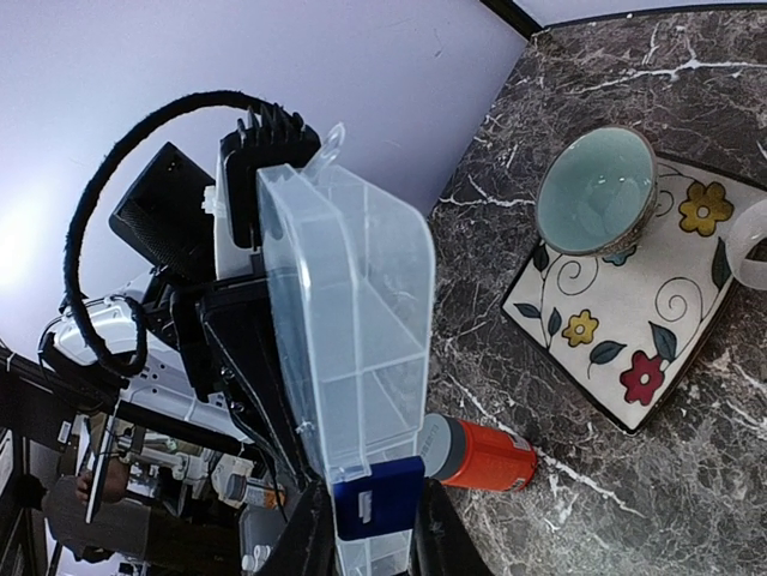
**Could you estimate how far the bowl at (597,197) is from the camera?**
about 315 millimeters

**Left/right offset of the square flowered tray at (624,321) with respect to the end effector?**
right 201 millimeters

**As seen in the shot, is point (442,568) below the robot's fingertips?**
yes

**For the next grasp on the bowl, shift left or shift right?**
right

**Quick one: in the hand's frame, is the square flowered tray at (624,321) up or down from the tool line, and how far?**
down 59 millimeters

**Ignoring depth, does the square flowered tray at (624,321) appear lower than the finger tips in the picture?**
no

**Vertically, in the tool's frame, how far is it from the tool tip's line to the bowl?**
up 23 millimeters

